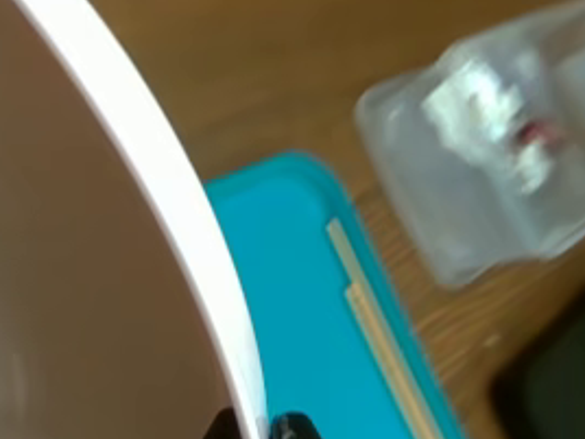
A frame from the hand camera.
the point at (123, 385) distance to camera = 11.0 centimetres
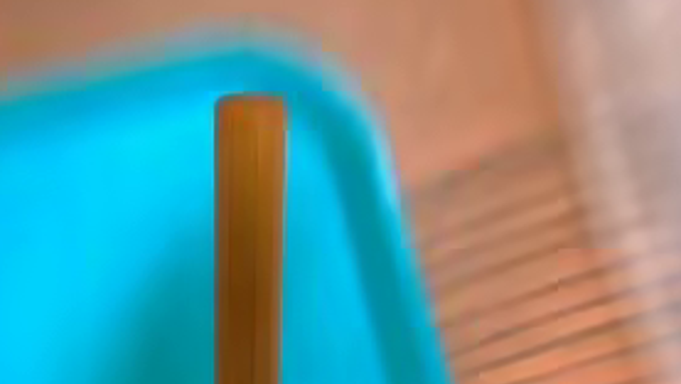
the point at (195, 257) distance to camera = 25.3 centimetres
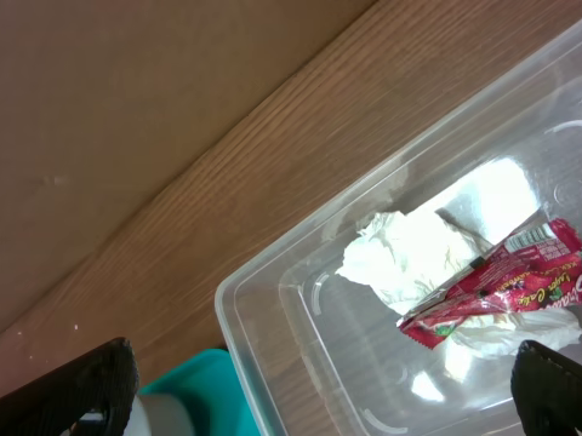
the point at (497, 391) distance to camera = 28.4 centimetres
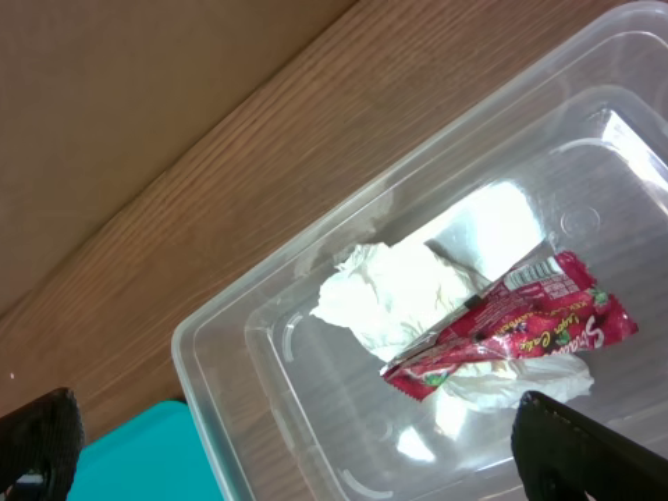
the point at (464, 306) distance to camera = 28.0 centimetres
